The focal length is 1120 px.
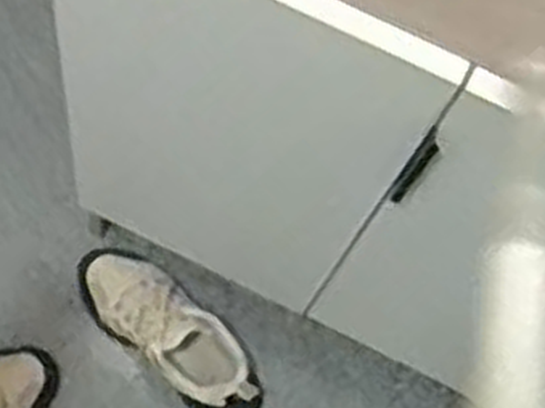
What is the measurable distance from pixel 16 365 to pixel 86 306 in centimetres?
12.4

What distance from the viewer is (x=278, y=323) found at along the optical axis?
1473 millimetres

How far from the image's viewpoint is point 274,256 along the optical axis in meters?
1.343

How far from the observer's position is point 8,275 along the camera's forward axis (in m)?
1.438

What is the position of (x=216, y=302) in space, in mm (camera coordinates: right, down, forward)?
(-74, 130, 1469)

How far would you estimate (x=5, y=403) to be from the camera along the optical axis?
1.329 metres

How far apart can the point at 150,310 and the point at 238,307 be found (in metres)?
0.158

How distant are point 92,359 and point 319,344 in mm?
292

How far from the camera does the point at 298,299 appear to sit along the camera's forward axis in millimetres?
1358

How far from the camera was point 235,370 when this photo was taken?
1.327m

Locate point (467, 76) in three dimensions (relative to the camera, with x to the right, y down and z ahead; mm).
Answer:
(120, -79, 714)

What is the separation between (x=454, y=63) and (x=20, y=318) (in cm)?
86.9

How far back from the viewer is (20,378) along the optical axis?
1346 millimetres

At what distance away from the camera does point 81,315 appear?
56.07 inches

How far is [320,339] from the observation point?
145.9cm

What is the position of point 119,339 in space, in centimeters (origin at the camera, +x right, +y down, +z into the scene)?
(-19.2, 17.1, 140.2)
